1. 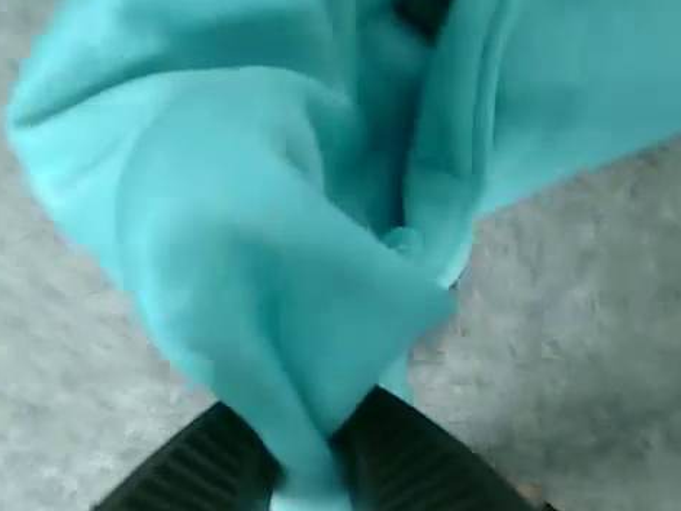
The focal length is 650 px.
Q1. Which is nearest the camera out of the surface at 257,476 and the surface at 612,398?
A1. surface at 257,476

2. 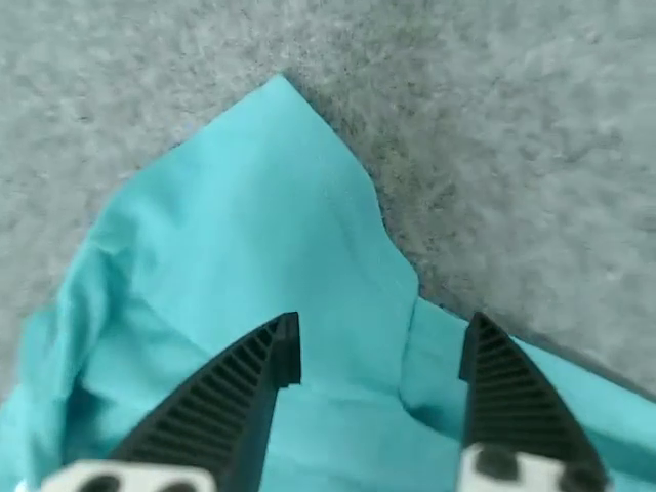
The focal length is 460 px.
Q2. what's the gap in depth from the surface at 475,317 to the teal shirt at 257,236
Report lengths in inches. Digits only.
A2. 2.1

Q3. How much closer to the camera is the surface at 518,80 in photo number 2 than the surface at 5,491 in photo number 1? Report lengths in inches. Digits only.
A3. 2.1

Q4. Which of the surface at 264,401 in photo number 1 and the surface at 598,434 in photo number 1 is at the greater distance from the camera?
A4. surface at 598,434 in photo number 1

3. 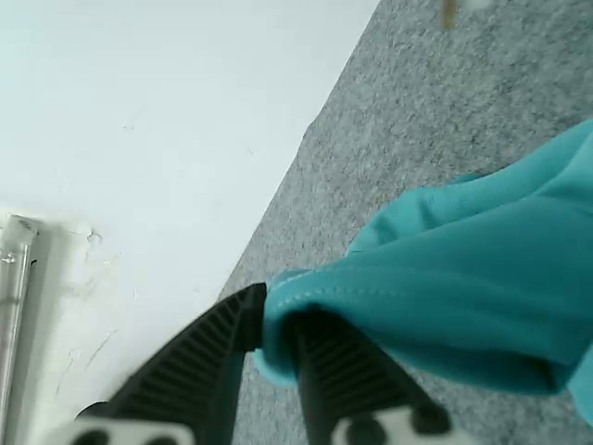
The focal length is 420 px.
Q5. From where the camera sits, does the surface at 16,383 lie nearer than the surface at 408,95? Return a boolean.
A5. False

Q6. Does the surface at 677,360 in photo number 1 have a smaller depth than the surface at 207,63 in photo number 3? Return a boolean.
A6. True

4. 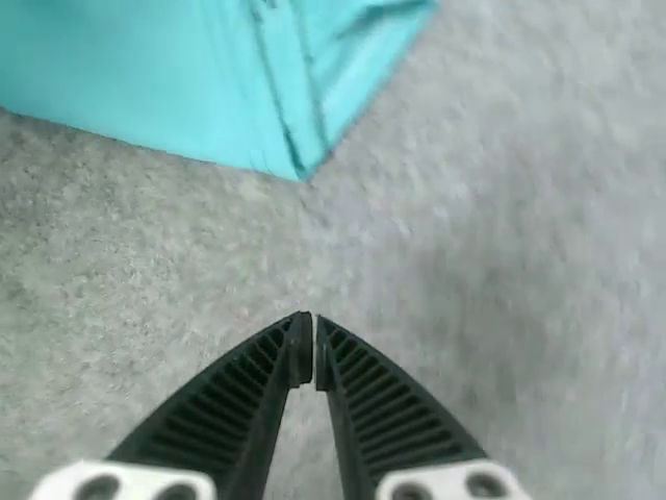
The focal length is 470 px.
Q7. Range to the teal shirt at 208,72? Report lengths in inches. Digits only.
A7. 8.6

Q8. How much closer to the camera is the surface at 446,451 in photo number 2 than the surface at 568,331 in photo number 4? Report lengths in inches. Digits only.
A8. 4.7

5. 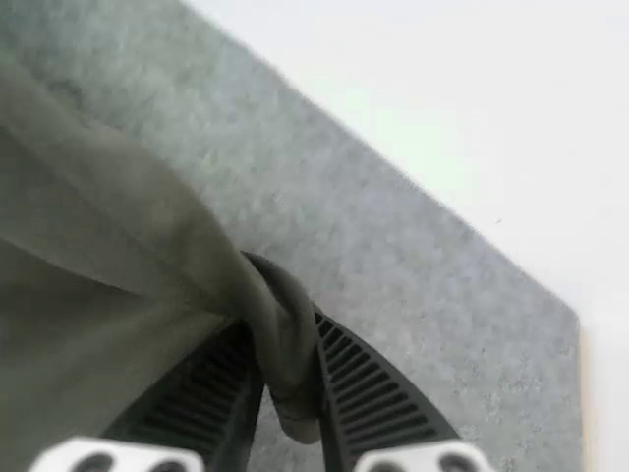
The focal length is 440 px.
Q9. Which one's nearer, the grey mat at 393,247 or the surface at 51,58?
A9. surface at 51,58

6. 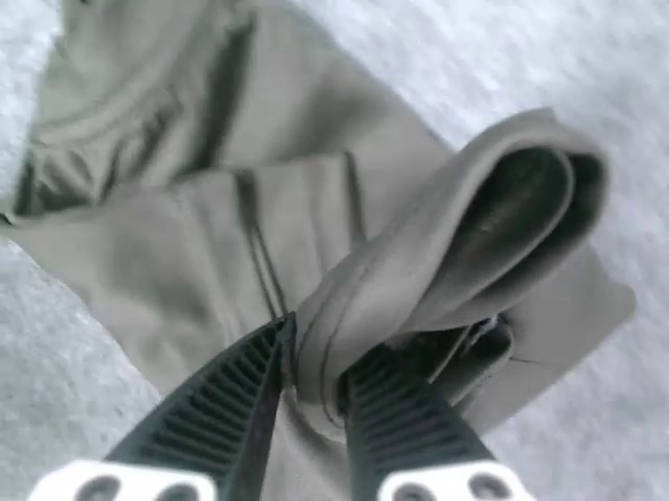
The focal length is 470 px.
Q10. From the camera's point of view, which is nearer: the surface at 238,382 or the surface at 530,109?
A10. surface at 238,382

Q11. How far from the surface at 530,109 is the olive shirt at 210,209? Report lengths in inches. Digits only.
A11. 4.7

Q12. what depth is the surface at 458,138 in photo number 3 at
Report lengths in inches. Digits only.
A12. 9.7

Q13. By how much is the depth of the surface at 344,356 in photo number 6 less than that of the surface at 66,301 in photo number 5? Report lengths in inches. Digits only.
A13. 1.7

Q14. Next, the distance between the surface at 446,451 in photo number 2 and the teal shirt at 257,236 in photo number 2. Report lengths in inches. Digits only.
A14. 4.1

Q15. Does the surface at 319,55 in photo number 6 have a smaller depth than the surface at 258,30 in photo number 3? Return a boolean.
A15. True

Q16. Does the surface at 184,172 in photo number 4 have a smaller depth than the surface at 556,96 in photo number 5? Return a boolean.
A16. True

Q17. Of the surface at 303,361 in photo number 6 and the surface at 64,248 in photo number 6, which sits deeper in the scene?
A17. surface at 64,248 in photo number 6

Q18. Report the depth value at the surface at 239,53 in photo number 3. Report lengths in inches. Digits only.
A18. 16.2

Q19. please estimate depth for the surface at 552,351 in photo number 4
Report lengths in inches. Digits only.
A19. 11.3

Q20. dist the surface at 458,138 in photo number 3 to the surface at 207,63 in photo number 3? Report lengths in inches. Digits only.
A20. 10.6

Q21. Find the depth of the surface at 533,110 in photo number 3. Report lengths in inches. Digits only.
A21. 8.1

